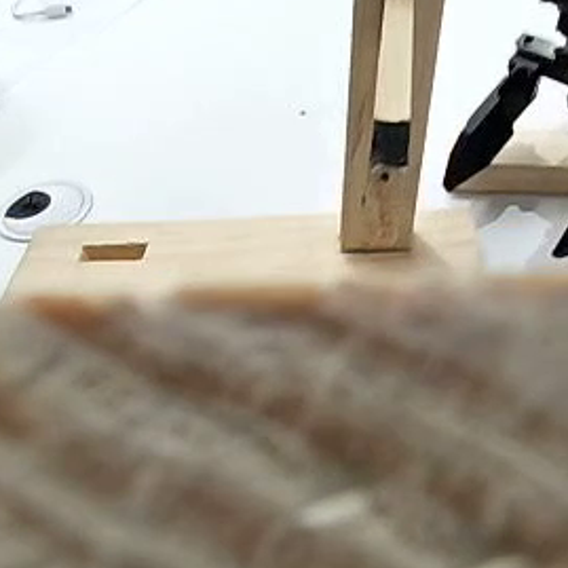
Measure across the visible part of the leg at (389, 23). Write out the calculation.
Physical size ~ 3.4 cm
Endpoints: (354, 21), (441, 26)
Size in the image = sqrt((441 - 354)**2 + (26 - 21)**2) = 87 px
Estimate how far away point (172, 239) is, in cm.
35.9
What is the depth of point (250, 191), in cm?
39.7
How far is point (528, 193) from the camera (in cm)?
37.4
